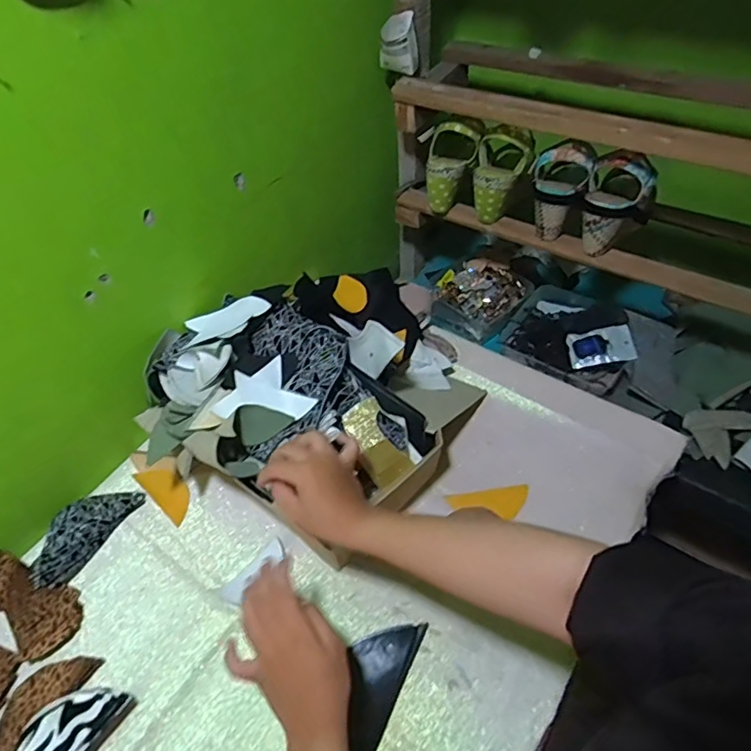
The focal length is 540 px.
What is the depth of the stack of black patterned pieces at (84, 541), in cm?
70.0
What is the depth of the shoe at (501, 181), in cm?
86.0
